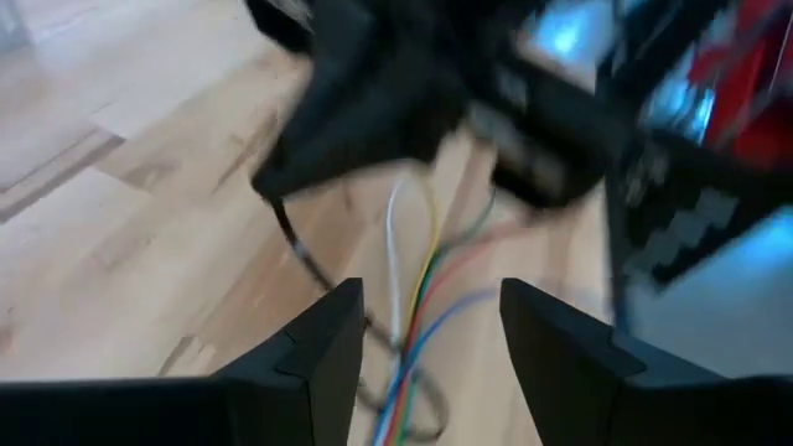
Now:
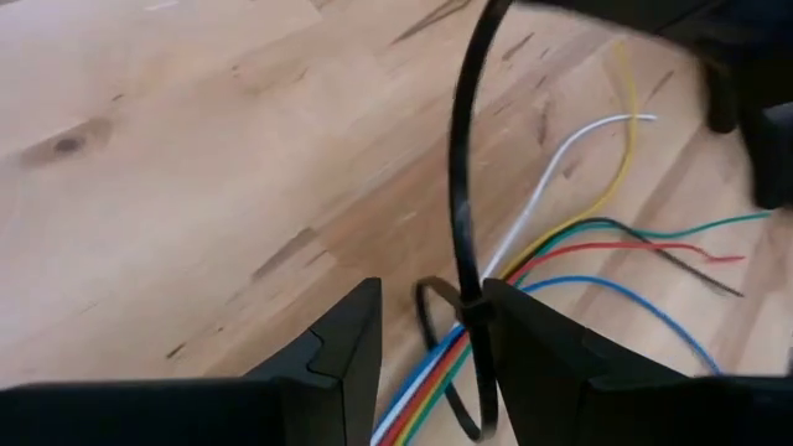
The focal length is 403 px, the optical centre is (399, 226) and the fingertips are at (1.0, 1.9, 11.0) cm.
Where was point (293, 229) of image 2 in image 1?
[174, 341]
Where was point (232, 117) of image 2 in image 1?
[102, 288]
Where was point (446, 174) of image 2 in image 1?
[285, 252]
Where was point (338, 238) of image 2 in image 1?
[213, 332]
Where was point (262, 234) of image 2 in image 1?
[151, 353]
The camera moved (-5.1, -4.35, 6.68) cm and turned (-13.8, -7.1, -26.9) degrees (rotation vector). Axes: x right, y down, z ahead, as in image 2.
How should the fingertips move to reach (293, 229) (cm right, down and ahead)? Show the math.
In image 1: (174, 341)
Lens distortion: small
Corrected for the turn = (174, 341) rotated by (13.8, 7.1, 26.9) degrees = (232, 146)
Disparity in y = 146 - 229 = -83 px
Pixels from centre = 146 - 226 = -80 px
Depth = (focal length * move down - pixels from centre * move ahead) / disparity = (403 * (-4.35) - (-80) * 6.68) / (-83) = (-1753.05 - (-534.4)) / (-83) = -1218.65 / (-83) = 14.7 cm
Right of the camera = (x - centre x) * depth / focal length = (293 - 399) * 14.7 / 403 = -3.9 cm
Down from the camera = (y - centre y) * depth / focal length = (229 - 226) * 14.7 / 403 = 0.1 cm
Offset = (right, down, depth) - fingertips = (-3.9, 0.1, 14.7) - (1.0, 1.9, 11.0) = (-4.9, -1.8, 3.7) cm
Is that point where the fingertips would close? no
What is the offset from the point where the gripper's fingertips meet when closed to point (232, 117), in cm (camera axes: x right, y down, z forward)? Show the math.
In image 1: (102, 288)
Lens distortion: small
Corrected for the turn = (102, 288) rotated by (13.8, 7.1, 26.9) degrees = (190, 69)
Disparity in y = 69 - 117 = -48 px
Pixels from centre = 69 - 226 = -157 px
Depth = (focal length * move down - pixels from centre * move ahead) / disparity = (403 * (-4.35) - (-157) * 6.68) / (-48) = (-1753.05 - (-1048.76)) / (-48) = -704.29 / (-48) = 14.7 cm
Right of the camera = (x - centre x) * depth / focal length = (232 - 399) * 14.7 / 403 = -6.1 cm
Down from the camera = (y - centre y) * depth / focal length = (117 - 226) * 14.7 / 403 = -4.0 cm
Offset = (right, down, depth) - fingertips = (-6.1, -4.0, 14.7) - (1.0, 1.9, 11.0) = (-7.1, -5.9, 3.7) cm
Is that point where the fingertips would close? no
